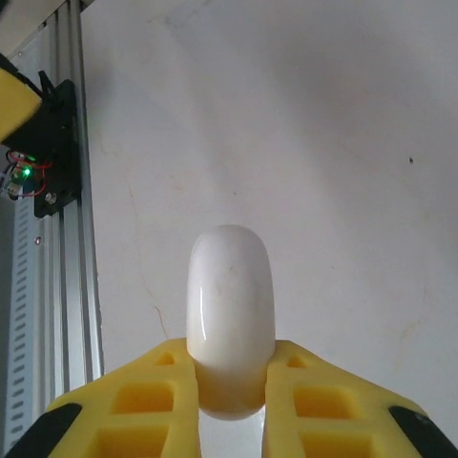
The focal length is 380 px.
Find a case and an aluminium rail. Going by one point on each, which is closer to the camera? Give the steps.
Case: pixel (231, 305), depth ~ 7.8 cm
Aluminium rail: pixel (69, 239), depth ~ 40.1 cm
Depths: 7.8 < 40.1
Closer to the camera: case
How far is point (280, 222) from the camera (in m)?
0.271
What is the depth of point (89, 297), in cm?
35.3
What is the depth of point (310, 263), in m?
0.249
